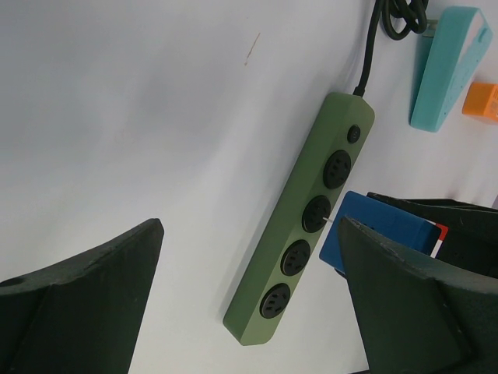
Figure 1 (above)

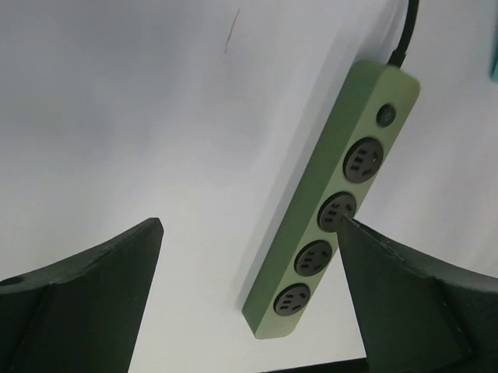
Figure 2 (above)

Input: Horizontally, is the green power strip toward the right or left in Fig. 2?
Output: right
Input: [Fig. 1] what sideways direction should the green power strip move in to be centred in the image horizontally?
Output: left
